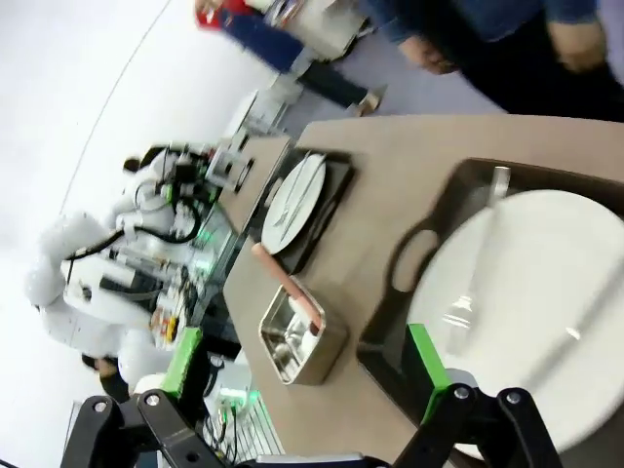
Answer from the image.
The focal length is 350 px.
**the depth at point (355, 319)? Answer in a sentence.**
It's about 20.1 in away.

**I want to know how far point (552, 430) is from point (15, 187). Tell me briefly.**
Roughly 223.5 in.

**I need to know: is point (15, 187) over 230 in from the camera? (yes/no)**
no

**distance camera point (292, 444)
Answer in a sentence.**
It's about 19.6 in away.

**Under 61 in from the camera, point (51, 157)? (yes/no)**
no

**Tell me the distance from the camera to point (552, 430). Tell me briefly.**
8.6 in, roughly.

**Camera-to-point (535, 237) range? Tell me briefly.**
Around 12.4 in.

**Check whether the distance from the camera to point (53, 448) exceeds 64 in. (yes/no)**
yes

